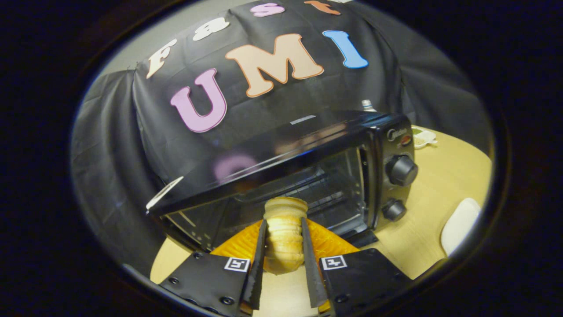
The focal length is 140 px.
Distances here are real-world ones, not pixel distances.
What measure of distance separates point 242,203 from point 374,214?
10.63 inches

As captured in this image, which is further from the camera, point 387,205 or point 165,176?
point 165,176

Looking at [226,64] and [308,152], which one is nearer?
[308,152]

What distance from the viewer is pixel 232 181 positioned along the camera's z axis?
0.104 m

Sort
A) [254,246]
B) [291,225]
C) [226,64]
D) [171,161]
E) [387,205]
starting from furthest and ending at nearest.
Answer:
[171,161] → [226,64] → [387,205] → [291,225] → [254,246]

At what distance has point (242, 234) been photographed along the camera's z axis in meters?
0.106

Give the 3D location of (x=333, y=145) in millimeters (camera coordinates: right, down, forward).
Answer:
(37, -16, 105)

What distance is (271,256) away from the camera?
9.3cm

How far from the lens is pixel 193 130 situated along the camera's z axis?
55.6cm

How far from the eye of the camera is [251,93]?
19.97 inches

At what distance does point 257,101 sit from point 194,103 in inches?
11.82

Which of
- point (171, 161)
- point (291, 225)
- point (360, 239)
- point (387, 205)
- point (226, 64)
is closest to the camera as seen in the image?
point (291, 225)

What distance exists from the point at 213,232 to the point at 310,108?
0.584 meters

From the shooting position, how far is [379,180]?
0.125 meters

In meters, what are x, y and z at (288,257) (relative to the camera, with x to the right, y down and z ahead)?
(0.003, 0.083, 0.090)

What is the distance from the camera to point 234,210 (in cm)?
28.6

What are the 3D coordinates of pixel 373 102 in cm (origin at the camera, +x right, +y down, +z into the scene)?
(44.2, -35.5, 55.6)

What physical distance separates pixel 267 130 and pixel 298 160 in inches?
20.13

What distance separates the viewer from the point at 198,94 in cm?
48.7

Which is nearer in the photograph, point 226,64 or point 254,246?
point 254,246

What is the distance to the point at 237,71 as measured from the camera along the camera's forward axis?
0.455m

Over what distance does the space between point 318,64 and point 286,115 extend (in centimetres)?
31.0

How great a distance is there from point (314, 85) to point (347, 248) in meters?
0.626
